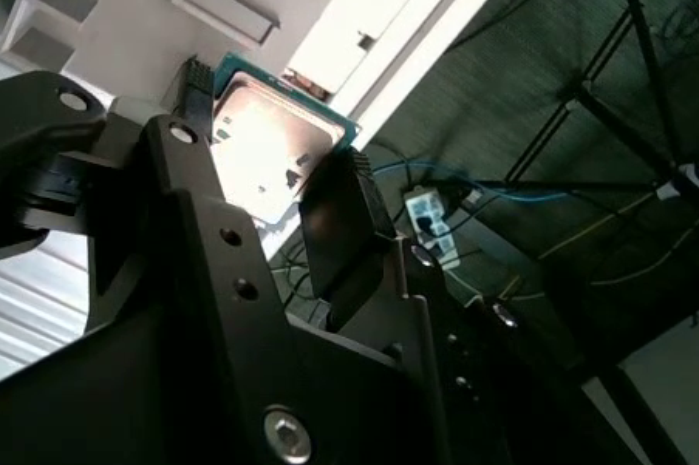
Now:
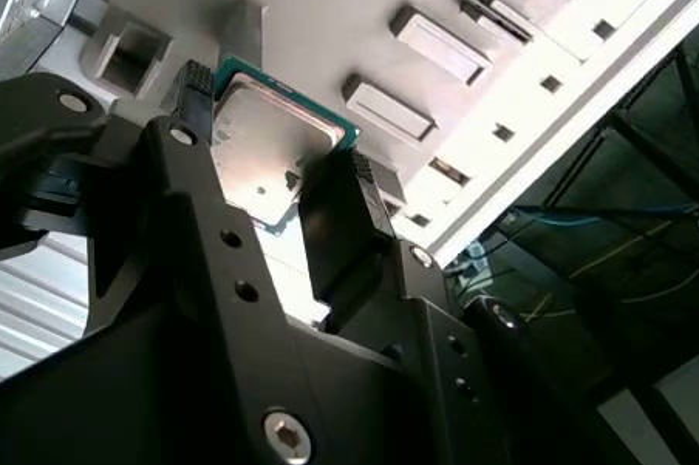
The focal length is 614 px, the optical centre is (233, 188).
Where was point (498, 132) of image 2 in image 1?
[362, 42]
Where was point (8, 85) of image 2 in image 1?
on the gripper
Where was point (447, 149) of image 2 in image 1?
[302, 60]
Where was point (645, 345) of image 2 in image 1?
[618, 329]
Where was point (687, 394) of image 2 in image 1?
[653, 379]
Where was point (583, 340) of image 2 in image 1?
[554, 324]
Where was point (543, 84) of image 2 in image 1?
out of view
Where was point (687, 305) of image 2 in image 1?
[660, 288]
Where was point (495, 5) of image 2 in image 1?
out of view
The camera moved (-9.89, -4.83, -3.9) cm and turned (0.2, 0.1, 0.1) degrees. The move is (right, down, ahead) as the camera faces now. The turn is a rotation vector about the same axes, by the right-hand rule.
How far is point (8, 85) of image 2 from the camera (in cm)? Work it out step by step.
Match in image 1: it moves with the camera, so can't triangulate
Estimated depth ≈ 10.3 cm
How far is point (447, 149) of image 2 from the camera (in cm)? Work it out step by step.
Match in image 1: (302, 60)
Lens distortion: small
With the camera's turn undone = (302, 60) rotated by (-0.2, -0.1, -0.1) degrees = (301, 62)
Shift in x = 301 − 447 = -146 px
Pixels from centre = 301 − 233 = 68 px
Depth = (focal length × move right − pixels from centre × move ahead) / shift = (614 × (-9.89) − 68 × (-3.9)) / (-146) = (-6072.46 − (-265.2)) / (-146) = -5807.26 / (-146) = 39.8 cm
